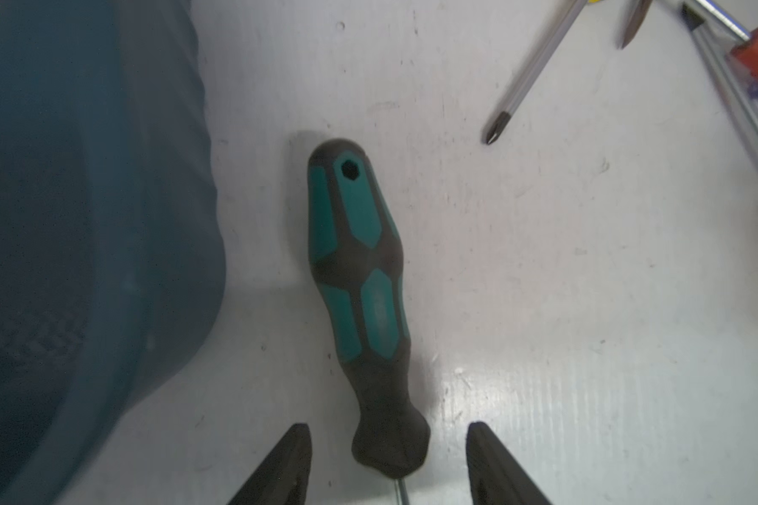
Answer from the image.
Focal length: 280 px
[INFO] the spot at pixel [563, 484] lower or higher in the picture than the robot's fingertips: lower
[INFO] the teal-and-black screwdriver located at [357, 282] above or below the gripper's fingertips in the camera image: above
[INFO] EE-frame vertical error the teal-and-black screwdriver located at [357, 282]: 1.8 in up
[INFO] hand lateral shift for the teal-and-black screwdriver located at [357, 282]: 0.2 in left
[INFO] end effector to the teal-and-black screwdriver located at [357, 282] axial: 0.4 in
